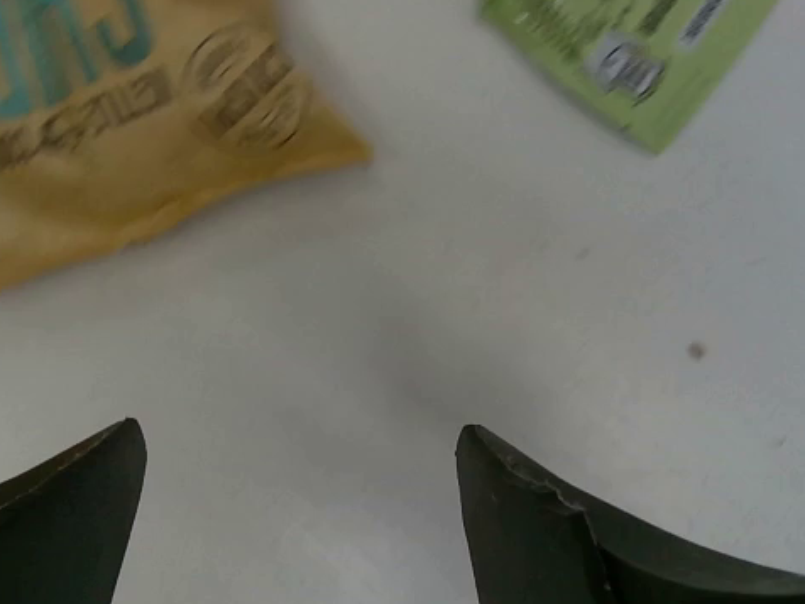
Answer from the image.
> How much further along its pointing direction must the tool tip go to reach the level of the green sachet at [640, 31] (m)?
0.173 metres more.
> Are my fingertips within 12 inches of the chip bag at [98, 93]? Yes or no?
Yes.
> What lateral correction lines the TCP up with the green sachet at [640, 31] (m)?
0.123 metres right, approximately.
